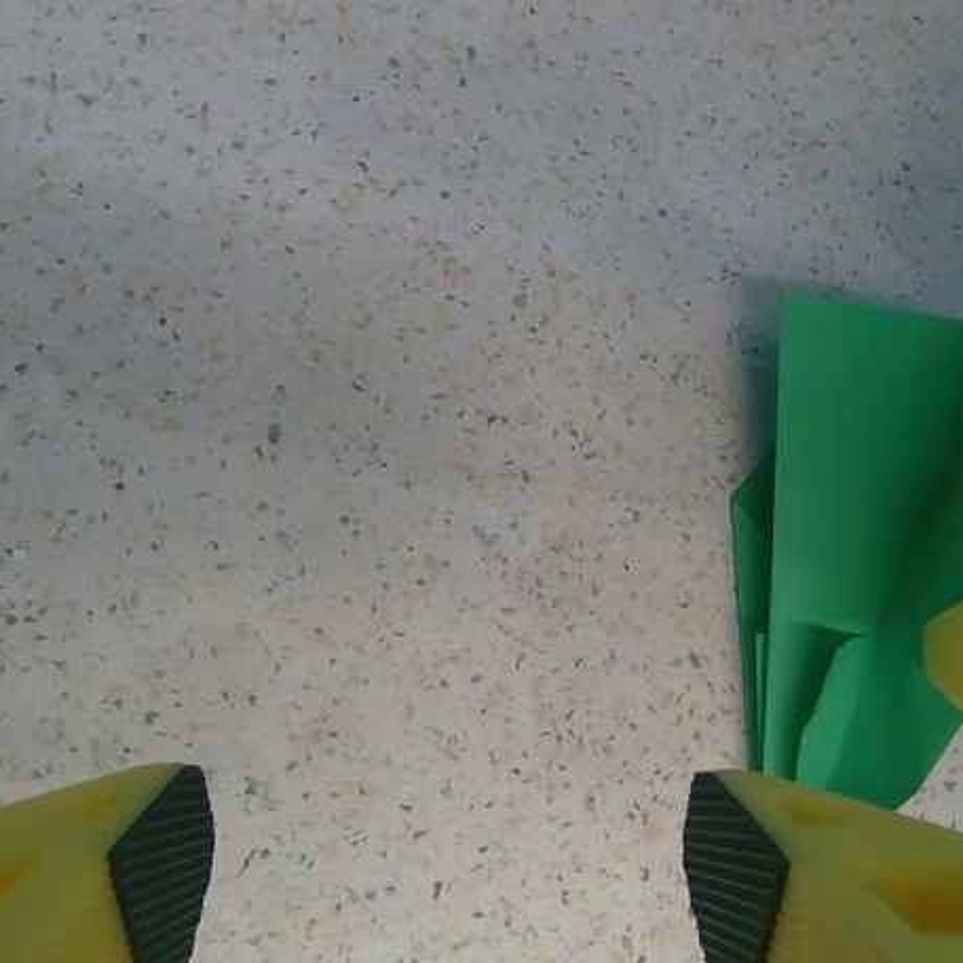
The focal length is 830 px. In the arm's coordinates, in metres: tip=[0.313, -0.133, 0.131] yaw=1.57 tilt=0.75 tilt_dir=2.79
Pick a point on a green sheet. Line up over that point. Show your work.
Green sheet: at (875, 522)
Where the gripper would land: (302, 742)
Error right in the picture ≈ 0.171 m
Error up in the picture ≈ 0.064 m
Picture right, in the arm's axes = (cos(yaw), sin(yaw)) = (cos(1.57), sin(1.57)) = (0.001, 1.000)
Picture up, in the arm's axes = (-sin(yaw), cos(yaw)) = (-1.000, 0.001)
Move = error right * picture right + error up * picture up = 0.171 * (0.001, 1.000) + 0.064 * (-1.000, 0.001) = (-0.064, 0.171) m
Goal = tip + move = (0.313, -0.133) + (-0.064, 0.171) = (0.249, 0.038) m
Length of the move = sqrt((-0.064)^2 + 0.171^2) = 0.183 m
Already lined up (within 0.02 m)? 0.183 >= 0.02, so no
